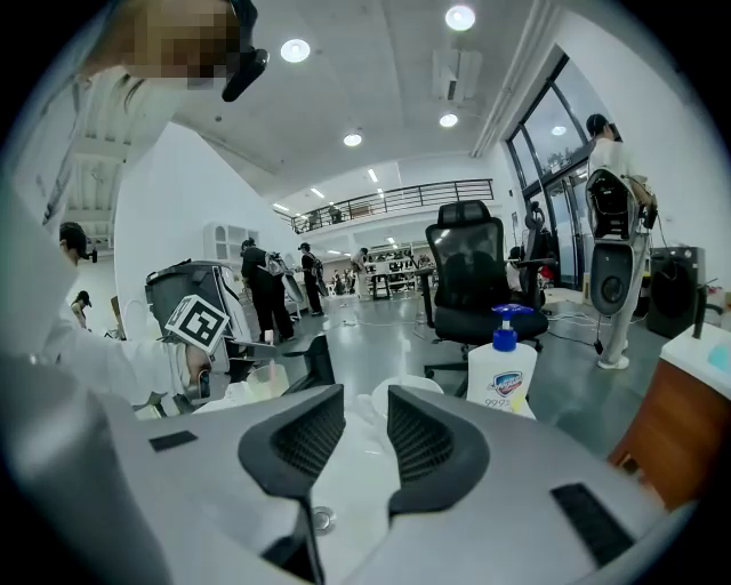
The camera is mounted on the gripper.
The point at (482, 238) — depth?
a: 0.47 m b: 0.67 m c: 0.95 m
c
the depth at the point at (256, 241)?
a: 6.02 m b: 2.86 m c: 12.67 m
b
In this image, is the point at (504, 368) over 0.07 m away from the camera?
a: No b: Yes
b
